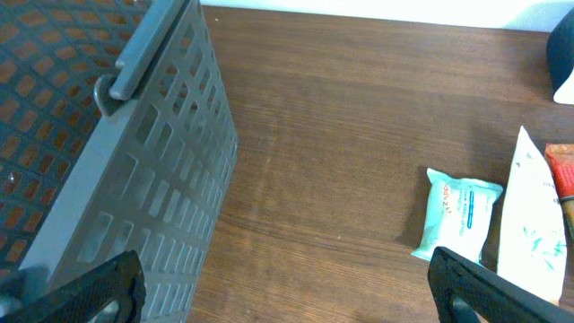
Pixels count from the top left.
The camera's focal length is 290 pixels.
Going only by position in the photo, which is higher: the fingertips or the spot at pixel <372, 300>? The fingertips.
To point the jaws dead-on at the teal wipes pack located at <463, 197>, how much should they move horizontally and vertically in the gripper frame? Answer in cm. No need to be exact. Right 21 centimeters, then down 11 centimeters.
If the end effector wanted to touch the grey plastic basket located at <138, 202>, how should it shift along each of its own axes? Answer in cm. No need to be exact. Left 9 centimeters, then down 3 centimeters, then forward 8 centimeters.
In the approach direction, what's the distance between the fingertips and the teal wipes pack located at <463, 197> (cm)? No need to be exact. 22 centimeters.
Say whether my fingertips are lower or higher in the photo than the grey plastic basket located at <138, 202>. Lower.
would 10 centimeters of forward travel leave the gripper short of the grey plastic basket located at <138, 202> No.
